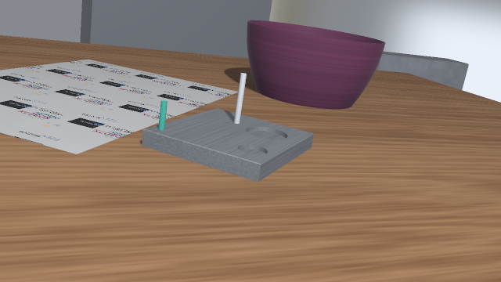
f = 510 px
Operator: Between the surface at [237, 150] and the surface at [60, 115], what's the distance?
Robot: 156 mm
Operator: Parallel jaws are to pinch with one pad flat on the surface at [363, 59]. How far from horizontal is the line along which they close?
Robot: 8 deg
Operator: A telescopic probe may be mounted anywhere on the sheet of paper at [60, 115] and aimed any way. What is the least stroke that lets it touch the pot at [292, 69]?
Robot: 24 mm
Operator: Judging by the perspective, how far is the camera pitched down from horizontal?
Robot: 16 deg
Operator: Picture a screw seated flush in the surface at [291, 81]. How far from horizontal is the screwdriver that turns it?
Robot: 20 deg
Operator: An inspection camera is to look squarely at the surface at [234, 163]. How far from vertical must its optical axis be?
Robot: 90 deg
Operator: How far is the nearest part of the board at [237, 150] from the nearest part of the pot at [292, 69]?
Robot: 133 mm
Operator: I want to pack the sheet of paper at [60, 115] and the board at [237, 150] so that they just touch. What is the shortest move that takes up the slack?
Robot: 21 mm
